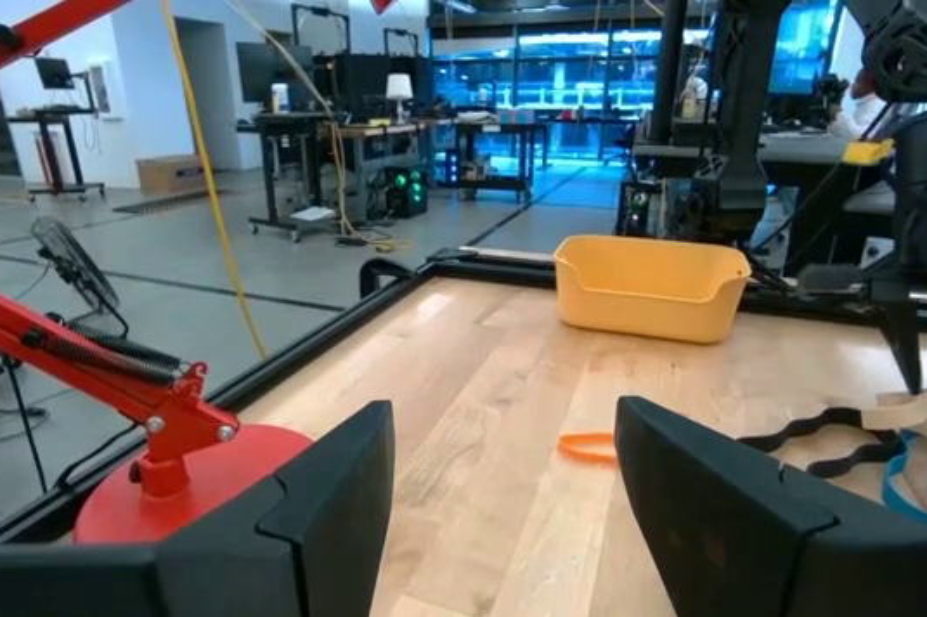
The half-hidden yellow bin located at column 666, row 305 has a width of 18.6 centimetres.
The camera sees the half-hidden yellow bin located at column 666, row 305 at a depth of 58.0 centimetres.
